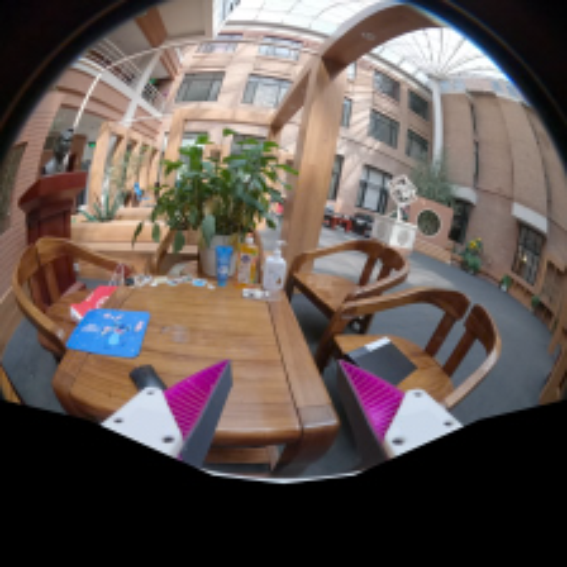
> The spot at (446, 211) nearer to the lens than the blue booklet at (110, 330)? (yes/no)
No
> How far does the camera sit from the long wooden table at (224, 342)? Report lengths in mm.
560 millimeters
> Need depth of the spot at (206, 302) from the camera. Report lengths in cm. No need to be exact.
73 centimeters
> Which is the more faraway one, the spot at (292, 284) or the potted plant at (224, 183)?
The spot at (292, 284)
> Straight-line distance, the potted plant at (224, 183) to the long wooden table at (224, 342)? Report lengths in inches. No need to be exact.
42 inches
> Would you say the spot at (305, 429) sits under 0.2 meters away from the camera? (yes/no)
No
